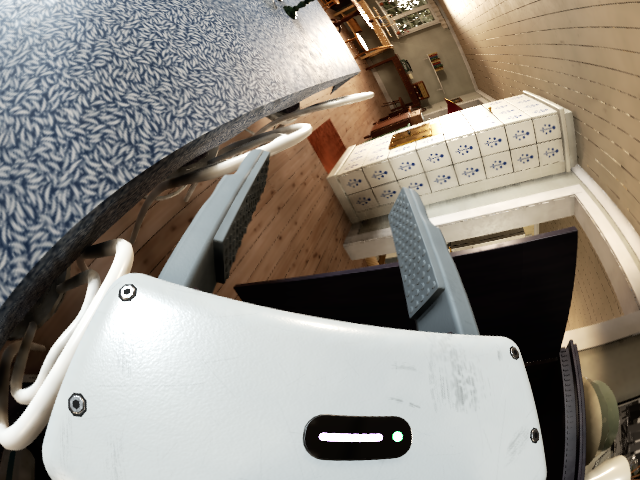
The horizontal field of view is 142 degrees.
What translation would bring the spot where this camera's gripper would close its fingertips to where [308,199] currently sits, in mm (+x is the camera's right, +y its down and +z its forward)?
(-98, -286, 1880)

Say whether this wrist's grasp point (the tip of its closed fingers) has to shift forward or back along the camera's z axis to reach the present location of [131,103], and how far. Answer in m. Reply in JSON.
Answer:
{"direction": "forward", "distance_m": 0.162}

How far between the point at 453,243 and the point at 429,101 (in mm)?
3980

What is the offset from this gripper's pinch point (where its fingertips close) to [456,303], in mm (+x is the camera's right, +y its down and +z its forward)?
(39, 55, -64)

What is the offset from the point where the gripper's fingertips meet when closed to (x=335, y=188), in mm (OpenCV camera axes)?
(135, -439, 2199)

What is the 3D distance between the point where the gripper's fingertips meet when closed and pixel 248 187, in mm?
58

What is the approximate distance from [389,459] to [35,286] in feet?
1.534

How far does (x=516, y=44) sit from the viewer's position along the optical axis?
4.992 feet

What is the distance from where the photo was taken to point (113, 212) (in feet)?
1.151

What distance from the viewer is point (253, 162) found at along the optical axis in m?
0.112

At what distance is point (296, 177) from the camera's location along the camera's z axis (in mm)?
1946

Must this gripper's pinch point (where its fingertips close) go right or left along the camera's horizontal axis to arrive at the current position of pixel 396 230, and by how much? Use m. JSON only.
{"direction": "right", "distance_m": 0.032}

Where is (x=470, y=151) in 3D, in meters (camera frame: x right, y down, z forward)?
(1.165, -0.685, 1.690)

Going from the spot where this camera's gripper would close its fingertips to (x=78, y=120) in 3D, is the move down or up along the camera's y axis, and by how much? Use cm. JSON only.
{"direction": "up", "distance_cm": 14.0}

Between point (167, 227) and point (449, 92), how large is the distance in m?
6.355

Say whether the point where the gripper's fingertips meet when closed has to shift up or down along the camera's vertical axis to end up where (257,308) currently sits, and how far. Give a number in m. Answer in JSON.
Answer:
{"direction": "down", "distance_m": 0.047}

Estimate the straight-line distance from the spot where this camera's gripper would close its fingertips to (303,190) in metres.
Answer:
1.885

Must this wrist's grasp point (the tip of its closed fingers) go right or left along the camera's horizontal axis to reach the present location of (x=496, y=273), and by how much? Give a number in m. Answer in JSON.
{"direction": "right", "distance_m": 0.329}

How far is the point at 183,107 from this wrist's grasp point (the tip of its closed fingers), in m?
0.421

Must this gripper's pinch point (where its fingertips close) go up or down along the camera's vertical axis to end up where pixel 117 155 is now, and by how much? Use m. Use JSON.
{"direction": "up", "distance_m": 0.092}
